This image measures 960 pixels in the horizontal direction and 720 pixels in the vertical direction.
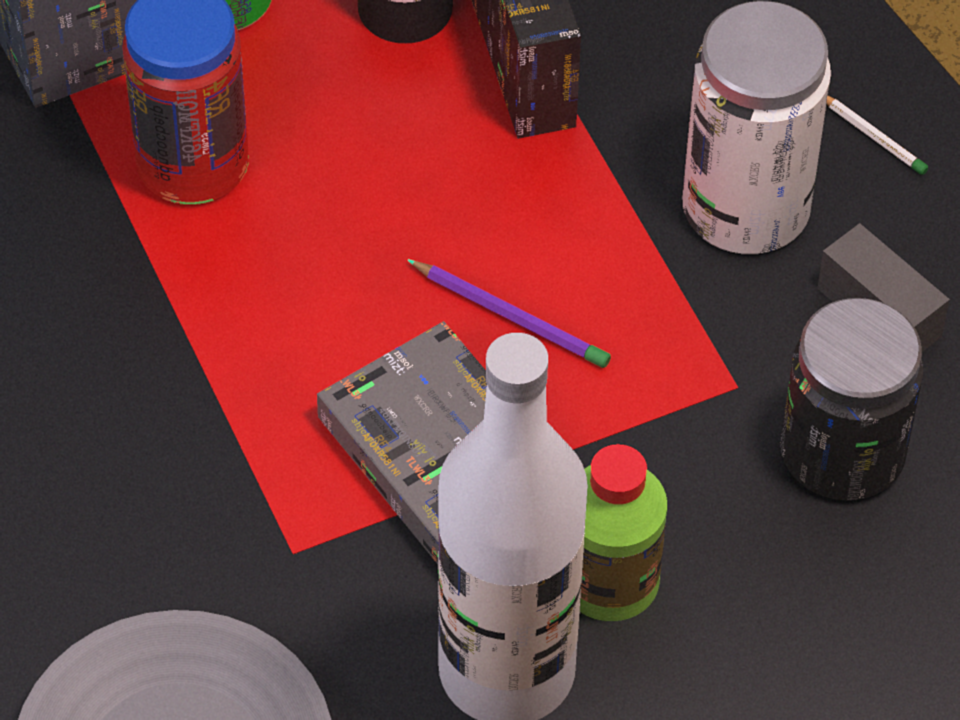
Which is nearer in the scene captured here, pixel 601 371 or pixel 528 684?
pixel 528 684

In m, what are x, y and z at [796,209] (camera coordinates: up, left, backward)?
(0.089, -0.188, -2.068)

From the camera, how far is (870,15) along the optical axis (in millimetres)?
2202

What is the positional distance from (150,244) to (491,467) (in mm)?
429

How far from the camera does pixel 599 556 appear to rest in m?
1.896

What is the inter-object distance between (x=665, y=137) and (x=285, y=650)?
0.436 m

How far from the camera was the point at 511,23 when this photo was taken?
2.081 metres

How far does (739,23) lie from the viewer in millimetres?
1999

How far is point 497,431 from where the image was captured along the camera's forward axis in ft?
5.631

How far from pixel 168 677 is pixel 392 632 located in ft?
0.418

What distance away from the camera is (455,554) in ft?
5.871

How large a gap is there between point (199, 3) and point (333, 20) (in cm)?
18.3

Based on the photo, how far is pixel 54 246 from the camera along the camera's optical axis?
2.094 metres

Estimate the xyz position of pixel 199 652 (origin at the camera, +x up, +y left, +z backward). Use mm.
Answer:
(-161, 155, -1923)

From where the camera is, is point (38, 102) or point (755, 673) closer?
point (755, 673)

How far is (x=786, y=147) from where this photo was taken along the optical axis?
2.007 m
